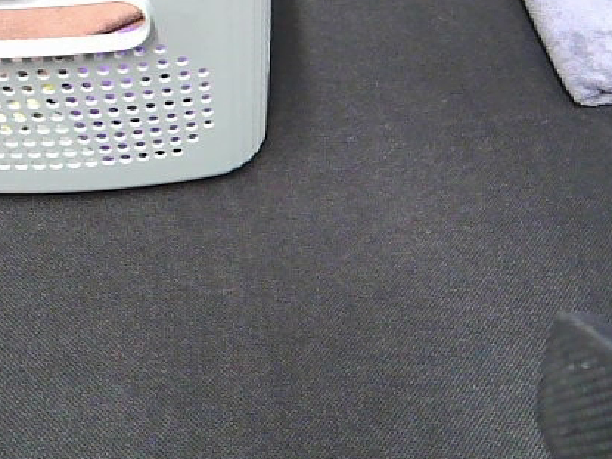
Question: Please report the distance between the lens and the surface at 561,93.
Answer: 49.8 cm

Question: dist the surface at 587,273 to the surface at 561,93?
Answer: 14.3 cm

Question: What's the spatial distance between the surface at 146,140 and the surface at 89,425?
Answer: 15.3 cm

